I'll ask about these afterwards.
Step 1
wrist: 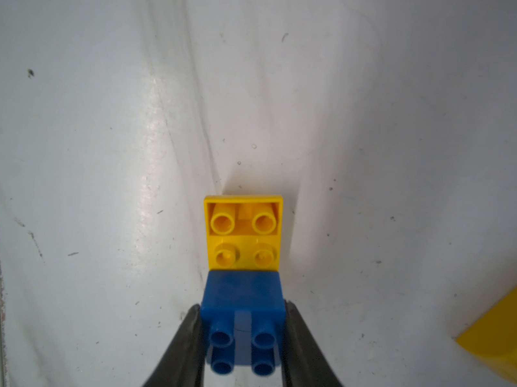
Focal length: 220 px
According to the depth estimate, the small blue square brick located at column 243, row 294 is 8.1 centimeters from the camera.
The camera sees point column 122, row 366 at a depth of 12.9 centimeters.
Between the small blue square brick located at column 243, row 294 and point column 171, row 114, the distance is 8.0 centimeters.
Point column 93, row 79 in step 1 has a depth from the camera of 9.3 centimeters.
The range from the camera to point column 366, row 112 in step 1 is 10.6 centimeters.
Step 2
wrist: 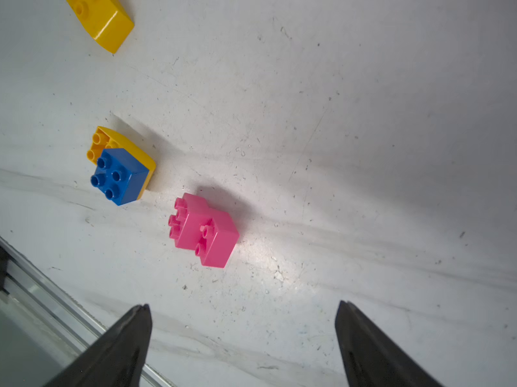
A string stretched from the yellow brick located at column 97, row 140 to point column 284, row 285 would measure 20.3 centimeters.
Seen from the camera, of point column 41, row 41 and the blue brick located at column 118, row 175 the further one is point column 41, row 41.
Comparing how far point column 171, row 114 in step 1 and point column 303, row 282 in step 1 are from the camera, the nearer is point column 171, row 114 in step 1.
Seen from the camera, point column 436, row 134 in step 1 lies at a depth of 11.1 centimeters.
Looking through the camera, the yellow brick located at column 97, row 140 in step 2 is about 18.1 centimeters away.
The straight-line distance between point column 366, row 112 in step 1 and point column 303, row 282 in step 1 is 8.8 centimeters.
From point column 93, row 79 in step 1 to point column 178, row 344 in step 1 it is 10.8 centimeters.
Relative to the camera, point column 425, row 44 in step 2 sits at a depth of 14.4 centimeters.
